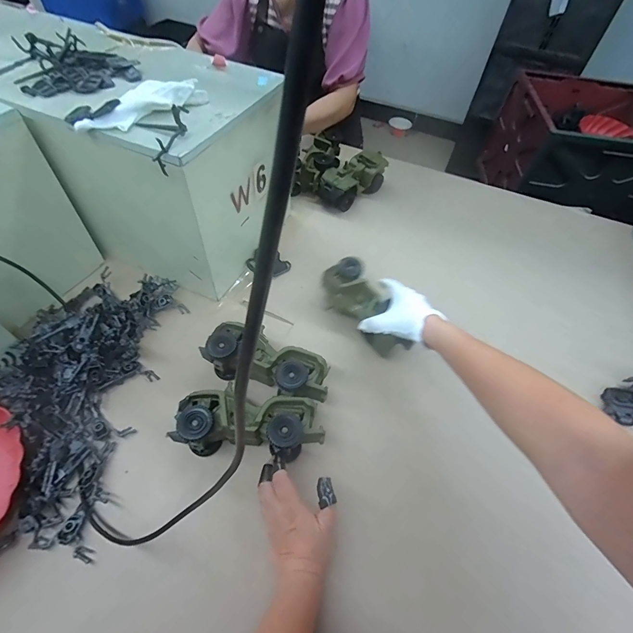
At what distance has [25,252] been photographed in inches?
21.27

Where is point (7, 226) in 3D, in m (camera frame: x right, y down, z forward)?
(-0.454, -0.132, 0.515)

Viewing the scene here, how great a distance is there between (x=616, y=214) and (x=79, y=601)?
1.525m

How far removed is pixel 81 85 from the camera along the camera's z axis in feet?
1.690

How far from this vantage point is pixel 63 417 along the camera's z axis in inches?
19.41

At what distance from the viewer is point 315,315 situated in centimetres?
64.3

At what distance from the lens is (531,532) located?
42.5 centimetres

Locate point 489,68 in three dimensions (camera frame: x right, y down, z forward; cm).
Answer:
(98.0, -140.4, 198.0)

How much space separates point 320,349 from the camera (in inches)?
23.51

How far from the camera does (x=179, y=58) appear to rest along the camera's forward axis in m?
0.602

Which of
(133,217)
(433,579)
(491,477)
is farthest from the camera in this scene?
(133,217)

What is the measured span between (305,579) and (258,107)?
2.068ft

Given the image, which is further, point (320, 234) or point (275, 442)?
point (320, 234)

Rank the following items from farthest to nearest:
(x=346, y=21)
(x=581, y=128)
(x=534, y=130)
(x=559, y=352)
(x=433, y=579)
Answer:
(x=581, y=128) → (x=534, y=130) → (x=346, y=21) → (x=559, y=352) → (x=433, y=579)

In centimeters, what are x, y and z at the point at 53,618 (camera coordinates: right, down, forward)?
(-27.4, 31.5, 36.5)

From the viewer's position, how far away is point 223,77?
56.8 cm

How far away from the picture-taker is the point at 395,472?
0.488 meters

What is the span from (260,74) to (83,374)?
0.546 meters

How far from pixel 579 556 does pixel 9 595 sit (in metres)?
0.627

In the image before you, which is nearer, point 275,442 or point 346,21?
point 275,442

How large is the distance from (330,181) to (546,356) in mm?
574

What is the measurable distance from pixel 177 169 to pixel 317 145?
1.761 ft

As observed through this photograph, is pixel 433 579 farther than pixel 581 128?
No
